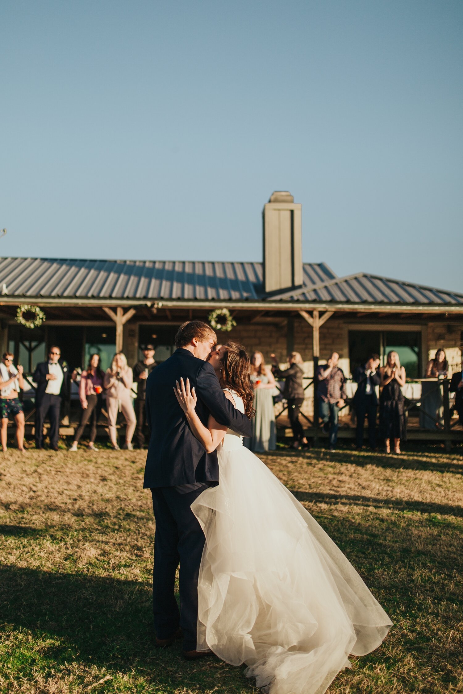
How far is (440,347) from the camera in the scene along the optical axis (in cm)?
1327

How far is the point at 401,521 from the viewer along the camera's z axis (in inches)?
202

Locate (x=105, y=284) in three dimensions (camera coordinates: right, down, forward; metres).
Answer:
(-2.75, -1.36, 11.28)

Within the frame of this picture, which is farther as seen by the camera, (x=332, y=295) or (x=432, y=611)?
(x=332, y=295)

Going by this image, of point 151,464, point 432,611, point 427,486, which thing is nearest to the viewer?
point 151,464

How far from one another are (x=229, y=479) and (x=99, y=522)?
2.80m

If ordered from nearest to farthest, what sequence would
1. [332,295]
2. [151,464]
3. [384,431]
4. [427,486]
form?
[151,464] < [427,486] < [384,431] < [332,295]

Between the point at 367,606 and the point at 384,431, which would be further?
the point at 384,431

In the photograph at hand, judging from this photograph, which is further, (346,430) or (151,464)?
(346,430)

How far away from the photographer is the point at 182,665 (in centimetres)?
260

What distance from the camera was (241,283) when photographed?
40.5ft

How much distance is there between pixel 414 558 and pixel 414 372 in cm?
999

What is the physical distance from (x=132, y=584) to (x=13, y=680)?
3.87ft

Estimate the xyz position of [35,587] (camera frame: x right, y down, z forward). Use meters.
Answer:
(-1.34, 1.65, 3.53)

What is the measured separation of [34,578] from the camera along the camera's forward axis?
3664 mm

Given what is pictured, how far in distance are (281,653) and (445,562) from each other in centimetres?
210

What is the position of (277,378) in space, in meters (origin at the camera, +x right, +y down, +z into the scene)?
(0.93, 0.64, 10.41)

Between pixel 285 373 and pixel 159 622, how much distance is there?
702 cm

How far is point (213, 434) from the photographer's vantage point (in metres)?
2.69

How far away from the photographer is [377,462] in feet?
27.4

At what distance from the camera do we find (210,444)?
2.68 m

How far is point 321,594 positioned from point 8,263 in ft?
41.2

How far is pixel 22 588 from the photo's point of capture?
3.51 metres
